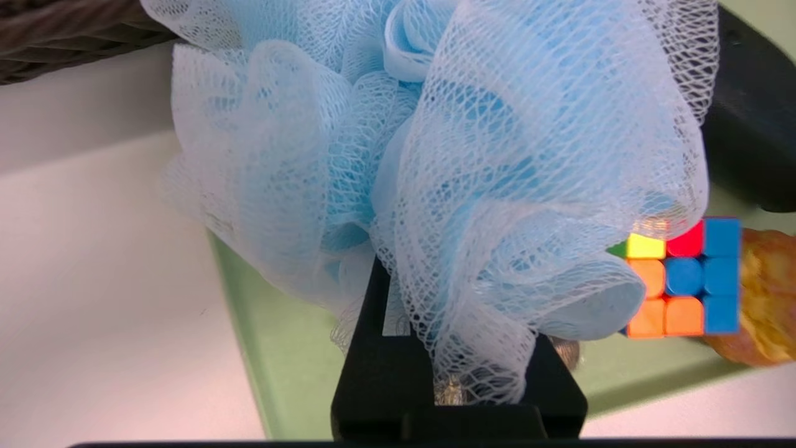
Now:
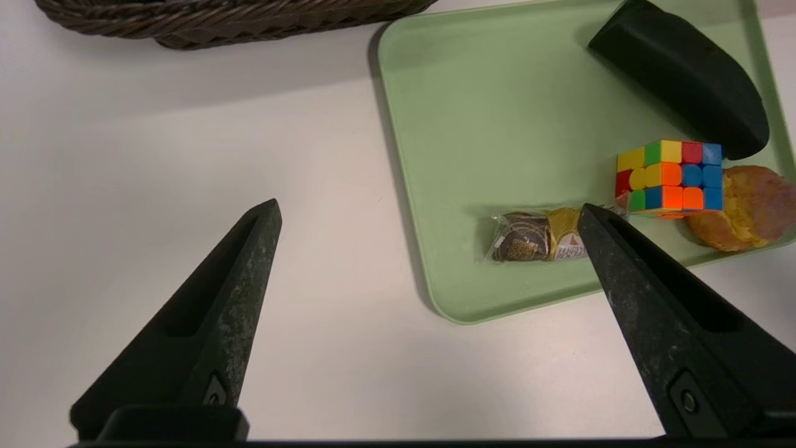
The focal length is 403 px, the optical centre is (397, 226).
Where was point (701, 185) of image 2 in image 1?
[700, 293]
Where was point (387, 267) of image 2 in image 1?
[221, 409]
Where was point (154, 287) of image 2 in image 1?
out of view
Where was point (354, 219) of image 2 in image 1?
[168, 343]
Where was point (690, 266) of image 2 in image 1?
[689, 380]
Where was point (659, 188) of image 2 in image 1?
hidden
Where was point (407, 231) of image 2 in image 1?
[246, 356]
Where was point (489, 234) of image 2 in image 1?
hidden
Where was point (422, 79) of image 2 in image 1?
hidden
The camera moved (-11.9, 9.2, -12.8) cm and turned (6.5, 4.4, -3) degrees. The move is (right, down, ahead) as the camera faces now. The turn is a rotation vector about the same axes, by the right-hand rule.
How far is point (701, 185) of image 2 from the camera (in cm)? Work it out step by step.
In image 1: (700, 293)
Lens distortion: small
Corrected for the turn = (700, 293) rotated by (-6.5, -4.4, 3) degrees = (657, 351)
Disparity in y = 351 - 185 = 166 px
Pixels from centre = 351 - 226 = 125 px
Depth = (focal length · move down - pixels from centre · move ahead) / disparity = (403 · 9.2 - 125 · (-12.8)) / 166 = (3707.6 - (-1600)) / 166 = 5307.6 / 166 = 32.0 cm
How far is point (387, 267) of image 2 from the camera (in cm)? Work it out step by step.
In image 1: (221, 409)
Lens distortion: small
Corrected for the turn = (221, 409) rotated by (-6.5, -4.4, 3) degrees = (159, 465)
Disparity in x = 159 - 387 = -228 px
Pixels from centre = 159 - 397 = -238 px
Depth = (focal length · move right - pixels from centre · move ahead) / disparity = (403 · (-11.9) - (-238) · (-12.8)) / (-228) = (-4795.7 - 3046.4) / (-228) = -7842.1 / (-228) = 34.4 cm
